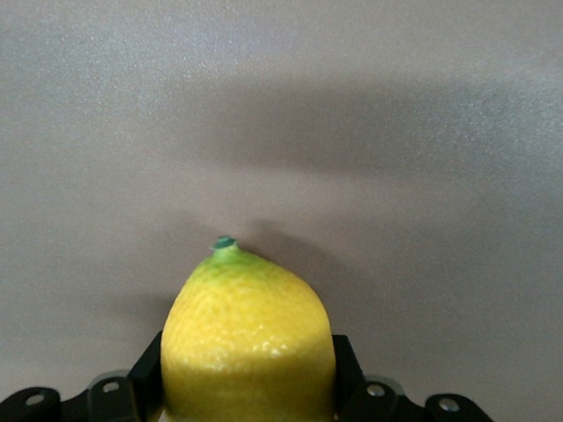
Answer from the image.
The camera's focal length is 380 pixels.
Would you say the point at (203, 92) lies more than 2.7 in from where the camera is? yes
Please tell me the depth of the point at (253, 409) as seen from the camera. 4.2 in
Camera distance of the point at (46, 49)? 5.3 in
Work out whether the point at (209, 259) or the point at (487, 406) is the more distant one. the point at (487, 406)
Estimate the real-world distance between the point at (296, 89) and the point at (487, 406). 6.9 in
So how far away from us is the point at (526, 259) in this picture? 6.3 in
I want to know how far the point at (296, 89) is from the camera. 5.5 in
